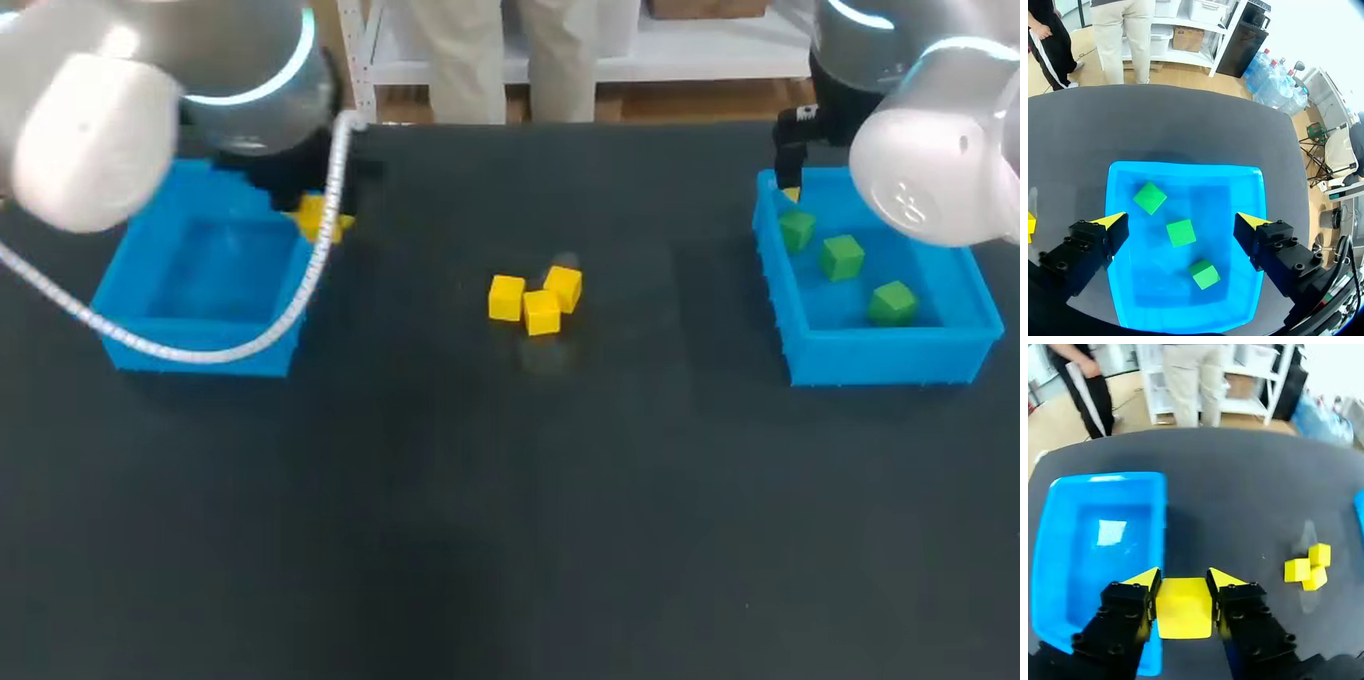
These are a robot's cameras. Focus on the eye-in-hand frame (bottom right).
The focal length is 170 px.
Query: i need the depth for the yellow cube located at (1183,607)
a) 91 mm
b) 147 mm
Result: a
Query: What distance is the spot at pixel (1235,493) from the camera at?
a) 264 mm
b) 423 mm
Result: a
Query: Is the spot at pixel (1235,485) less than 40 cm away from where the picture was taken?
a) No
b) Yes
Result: b
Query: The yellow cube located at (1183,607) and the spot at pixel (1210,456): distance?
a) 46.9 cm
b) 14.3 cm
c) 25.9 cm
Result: c
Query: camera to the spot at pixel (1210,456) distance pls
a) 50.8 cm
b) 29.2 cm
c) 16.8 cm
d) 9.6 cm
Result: b
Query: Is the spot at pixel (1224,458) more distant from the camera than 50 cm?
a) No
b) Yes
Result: a
